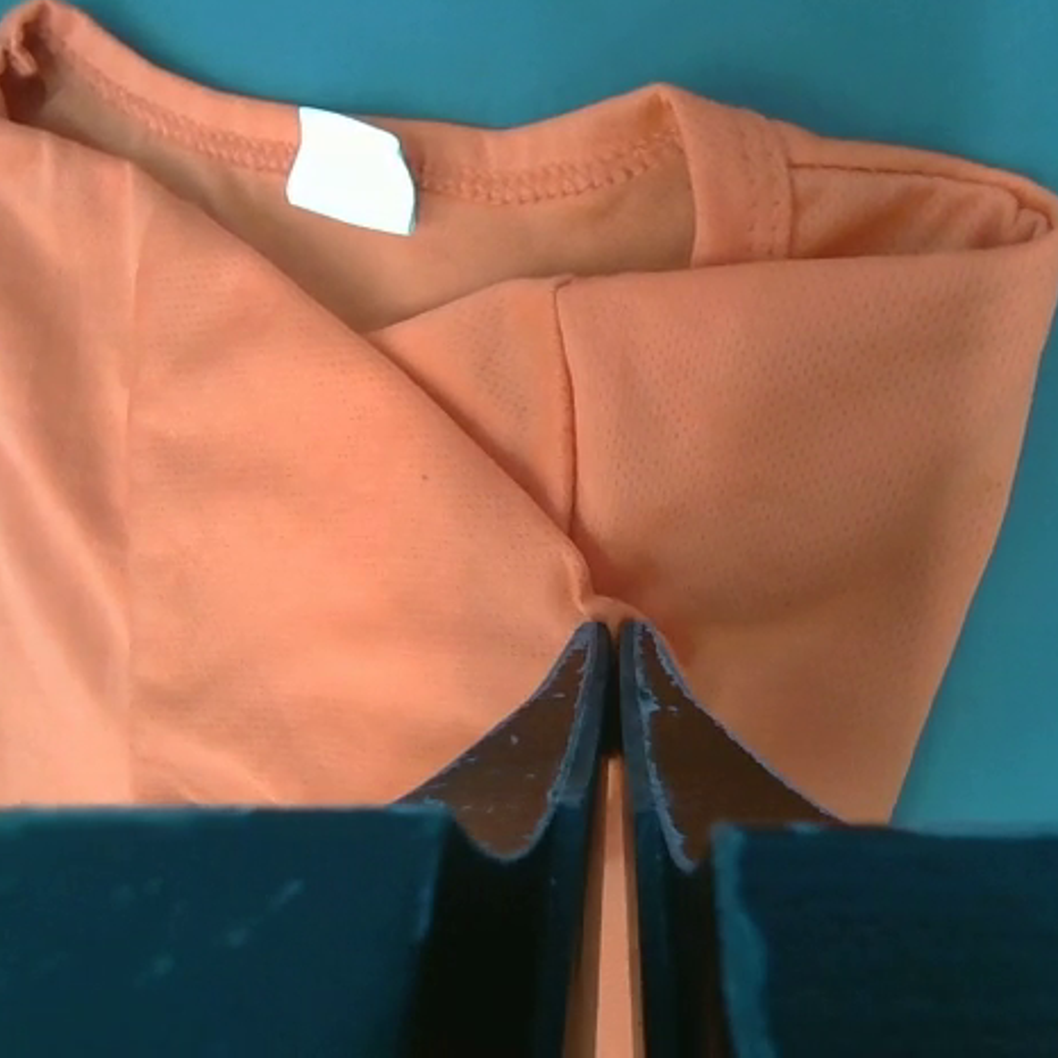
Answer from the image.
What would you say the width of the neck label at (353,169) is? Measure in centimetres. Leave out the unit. 1.7
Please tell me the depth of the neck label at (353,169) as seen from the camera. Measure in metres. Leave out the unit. 0.155
